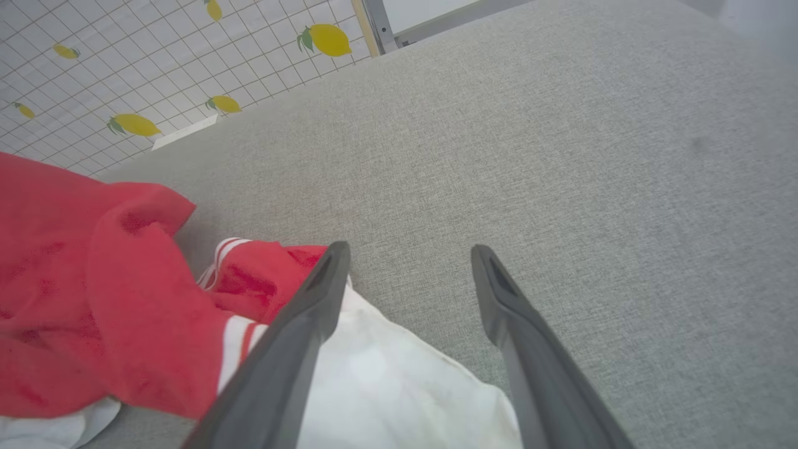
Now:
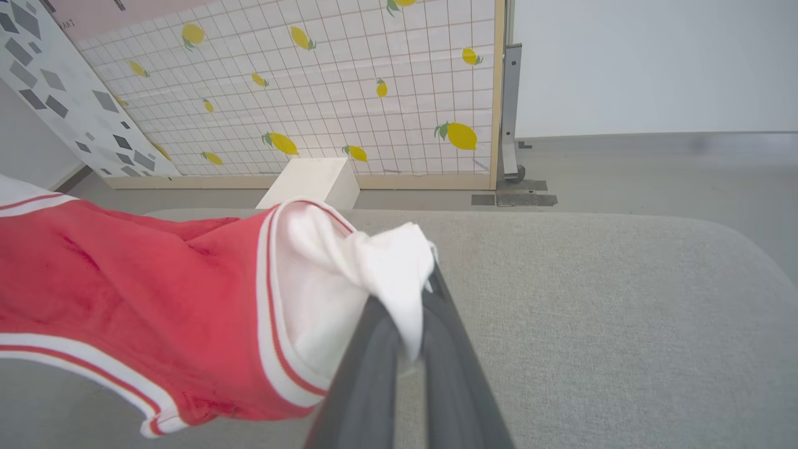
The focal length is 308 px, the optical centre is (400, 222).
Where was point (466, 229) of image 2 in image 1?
[326, 82]
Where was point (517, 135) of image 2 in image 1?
[394, 30]
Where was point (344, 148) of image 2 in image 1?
[208, 103]
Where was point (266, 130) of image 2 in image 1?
[108, 114]
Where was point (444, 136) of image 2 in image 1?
[310, 46]
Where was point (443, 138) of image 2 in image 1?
[311, 49]
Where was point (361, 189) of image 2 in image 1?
hidden
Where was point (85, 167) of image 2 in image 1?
out of view
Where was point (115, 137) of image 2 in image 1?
out of view
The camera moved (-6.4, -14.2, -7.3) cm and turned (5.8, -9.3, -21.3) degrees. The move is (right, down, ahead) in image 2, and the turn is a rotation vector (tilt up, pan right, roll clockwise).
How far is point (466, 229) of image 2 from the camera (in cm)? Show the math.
Same point in image 1: (326, 82)
Lens distortion: small
Corrected for the turn = (326, 82) rotated by (-5.8, 9.3, 21.3) degrees = (425, 112)
Disparity in y = 112 - 229 = -117 px
Pixels from centre = 112 - 222 = -110 px
Depth = (focal length * move down - pixels from centre * move ahead) / disparity = (308 * (-14.2) - (-110) * (-7.3)) / (-117) = (-4373.6 - 803) / (-117) = -5176.6 / (-117) = 44.2 cm
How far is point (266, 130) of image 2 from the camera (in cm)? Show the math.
Same point in image 1: (108, 114)
Lens distortion: too large to triangulate
Depth by eye ≈ 101.5 cm
